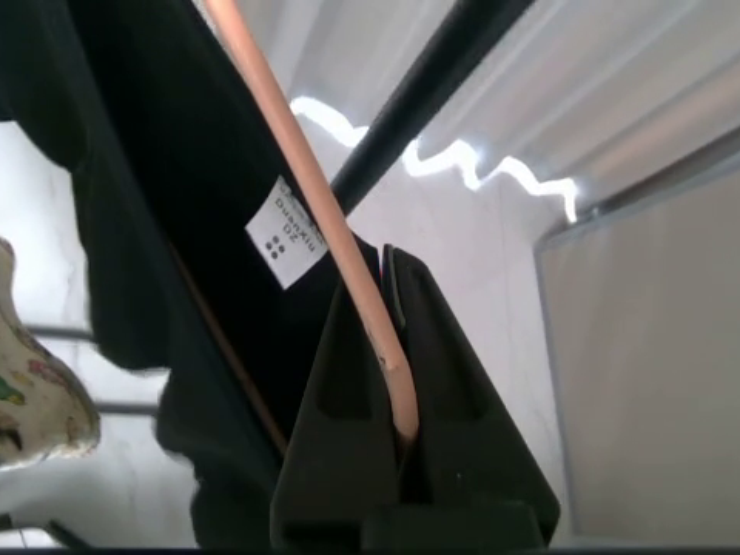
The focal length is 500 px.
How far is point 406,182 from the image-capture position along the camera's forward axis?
1.413 m

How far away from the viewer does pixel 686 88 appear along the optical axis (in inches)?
45.92

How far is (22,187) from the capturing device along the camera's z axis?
1.013 m

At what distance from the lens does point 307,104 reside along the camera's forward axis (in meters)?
1.310

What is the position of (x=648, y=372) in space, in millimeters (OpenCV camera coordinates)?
(646, 221, 1196)

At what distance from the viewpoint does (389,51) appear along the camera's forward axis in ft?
3.610

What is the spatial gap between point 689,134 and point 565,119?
317 mm

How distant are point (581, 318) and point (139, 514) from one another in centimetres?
116.4

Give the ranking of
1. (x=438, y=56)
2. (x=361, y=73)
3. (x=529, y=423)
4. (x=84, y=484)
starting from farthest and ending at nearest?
(x=529, y=423), (x=361, y=73), (x=84, y=484), (x=438, y=56)

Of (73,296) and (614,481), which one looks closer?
(73,296)

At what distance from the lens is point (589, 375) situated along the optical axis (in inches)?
52.33

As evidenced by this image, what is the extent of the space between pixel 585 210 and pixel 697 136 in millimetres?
363

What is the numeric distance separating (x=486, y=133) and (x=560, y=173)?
1.127 feet

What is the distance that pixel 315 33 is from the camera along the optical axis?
1.041 m

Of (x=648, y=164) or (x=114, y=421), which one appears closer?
(x=114, y=421)

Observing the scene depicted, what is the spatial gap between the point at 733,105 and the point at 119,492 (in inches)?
62.63

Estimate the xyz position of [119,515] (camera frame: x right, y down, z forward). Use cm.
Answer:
(-49.0, 46.6, 93.6)

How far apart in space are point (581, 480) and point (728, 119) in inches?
37.65

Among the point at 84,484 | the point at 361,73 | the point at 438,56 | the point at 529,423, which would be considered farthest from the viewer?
the point at 529,423

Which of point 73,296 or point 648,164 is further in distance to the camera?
point 648,164

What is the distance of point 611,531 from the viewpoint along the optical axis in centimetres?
122.6

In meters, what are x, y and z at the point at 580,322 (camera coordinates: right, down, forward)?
(0.563, 0.122, 1.377)

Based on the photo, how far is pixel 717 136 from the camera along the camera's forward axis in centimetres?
127.9
